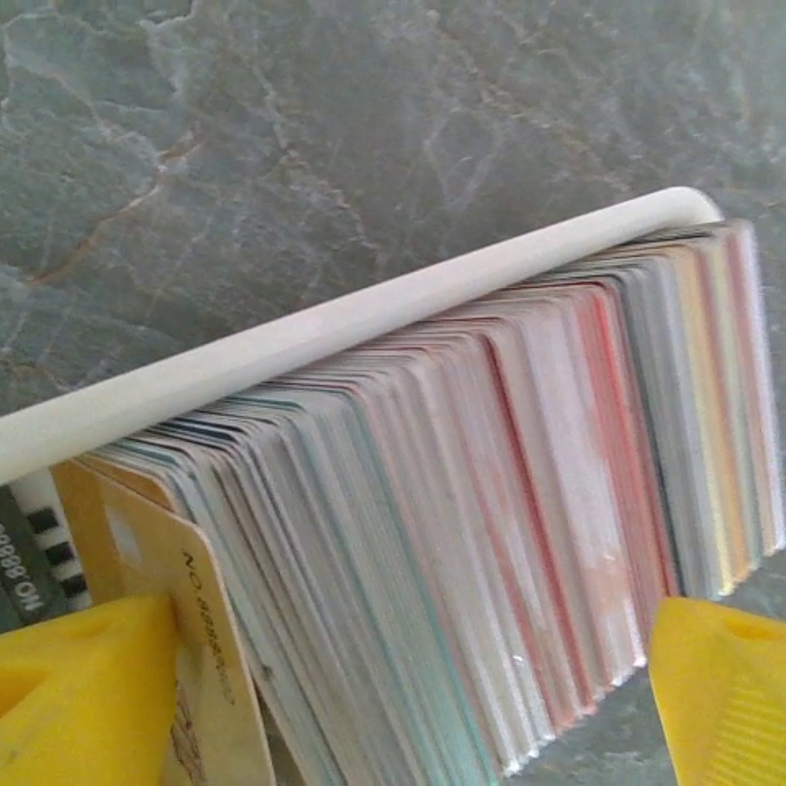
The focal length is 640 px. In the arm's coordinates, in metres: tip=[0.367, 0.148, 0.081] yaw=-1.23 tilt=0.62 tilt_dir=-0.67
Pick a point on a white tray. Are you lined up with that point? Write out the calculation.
White tray: pixel (298, 351)
Going straight down, the gripper lands at: (420, 628)
Gap right in the image ≈ -0.013 m
Gap up in the image ≈ 0.039 m
Image right, in the arm's axes = (cos(yaw), sin(yaw)) = (cos(-1.23), sin(-1.23)) = (0.334, -0.942)
Image up, in the arm's axes = (-sin(yaw), cos(yaw)) = (0.942, 0.334)
Move = gap right × image right + gap up × image up = -0.013 × (0.334, -0.942) + 0.039 × (0.942, 0.334) = (0.032, 0.025) m
New position = tip + move = (0.367, 0.148) + (0.032, 0.025) = (0.399, 0.173) m
Length of the move = √(0.032² + 0.025²) = 0.041 m
Lined up (within 0.02 m)? 0.041 ≥ 0.02, so no
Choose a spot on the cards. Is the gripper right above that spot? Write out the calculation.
Cards: pixel (542, 493)
Going straight down, the gripper lands at: (420, 628)
Gap right in the image ≈ 0.021 m
Gap up in the image ≈ 0.017 m
Image right, in the arm's axes = (cos(yaw), sin(yaw)) = (cos(-1.23), sin(-1.23)) = (0.334, -0.942)
Image up, in the arm's axes = (-sin(yaw), cos(yaw)) = (0.942, 0.334)
Move = gap right × image right + gap up × image up = 0.021 × (0.334, -0.942) + 0.017 × (0.942, 0.334) = (0.023, -0.014) m
New position = tip + move = (0.367, 0.148) + (0.023, -0.014) = (0.390, 0.134) m
Length of the move = √(0.023² + (-0.014)²) = 0.027 m
Lined up (within 0.02 m)? 0.027 ≥ 0.02, so no
